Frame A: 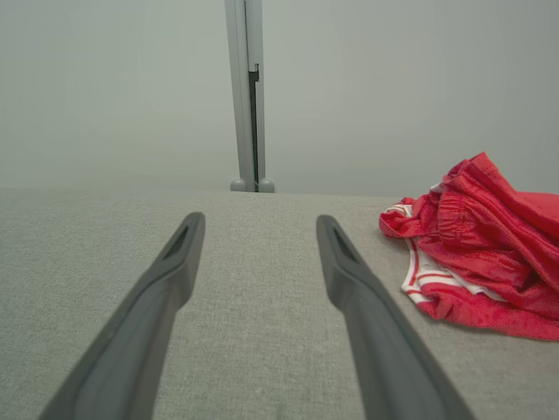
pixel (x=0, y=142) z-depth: 0.704 m
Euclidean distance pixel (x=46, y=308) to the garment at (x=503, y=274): 0.352 m
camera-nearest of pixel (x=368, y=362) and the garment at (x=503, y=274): pixel (x=368, y=362)
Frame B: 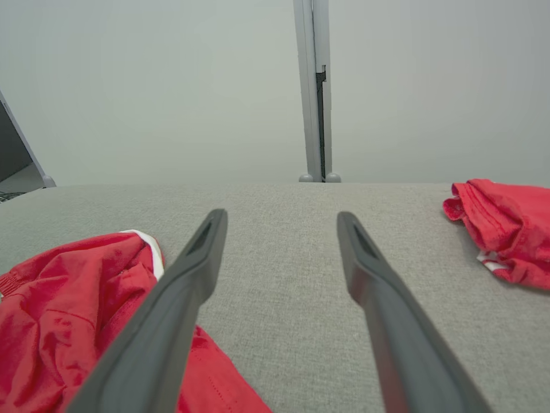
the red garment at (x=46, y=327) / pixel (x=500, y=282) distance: 0.343 m
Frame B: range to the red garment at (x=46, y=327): 0.188 m
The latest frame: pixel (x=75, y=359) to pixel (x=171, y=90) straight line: 0.676 m
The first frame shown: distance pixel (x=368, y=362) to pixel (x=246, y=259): 0.211 m
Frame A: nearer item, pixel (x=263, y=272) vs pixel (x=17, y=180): pixel (x=263, y=272)
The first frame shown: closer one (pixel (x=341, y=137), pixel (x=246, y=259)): pixel (x=246, y=259)
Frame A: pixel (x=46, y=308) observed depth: 0.217 m
